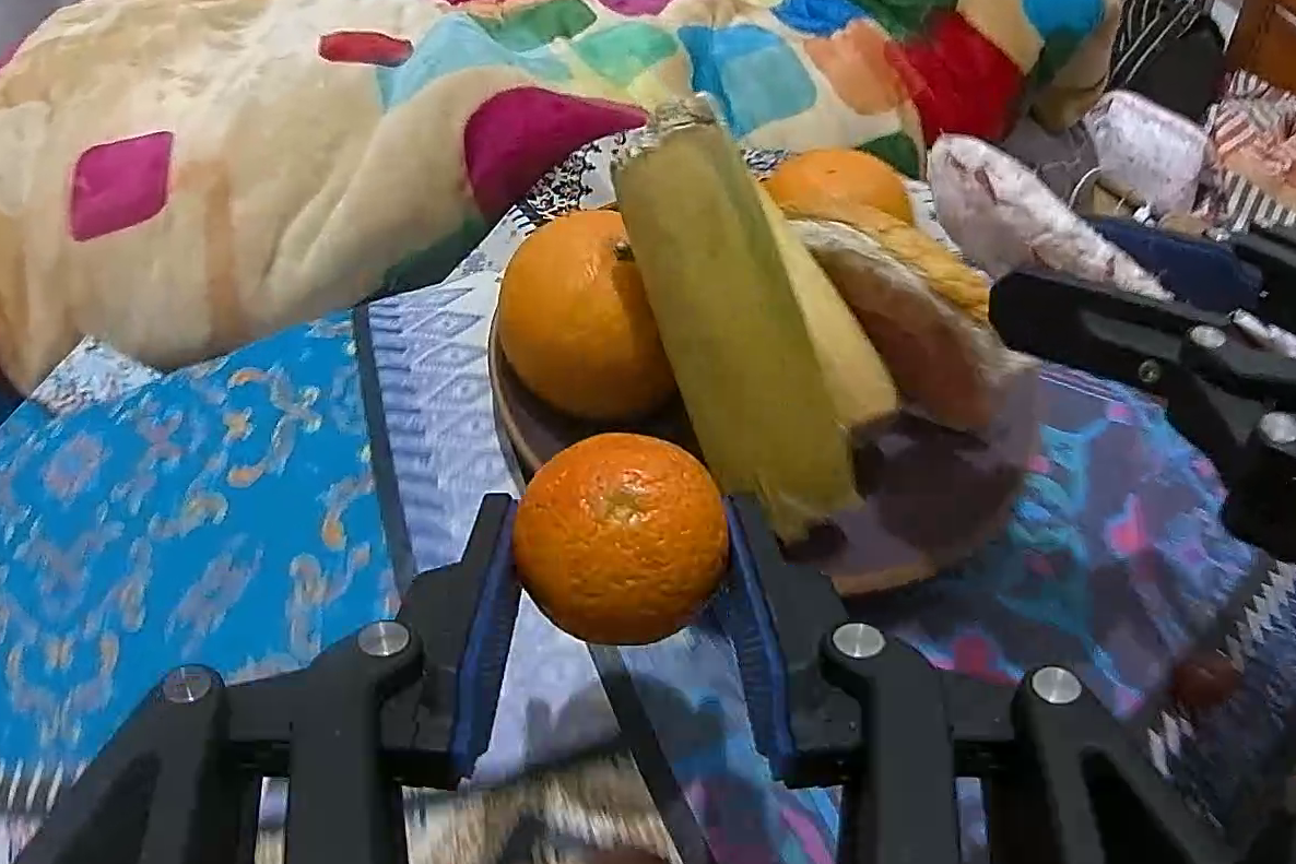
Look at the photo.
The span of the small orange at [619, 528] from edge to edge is 35 mm.
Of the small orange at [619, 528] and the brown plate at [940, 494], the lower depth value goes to the small orange.
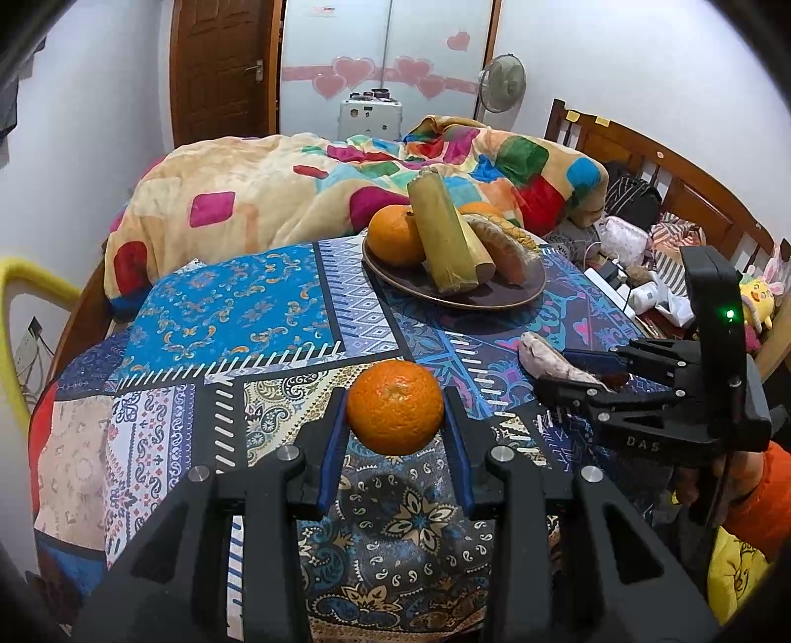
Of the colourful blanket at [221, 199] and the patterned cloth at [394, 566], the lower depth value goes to the patterned cloth.
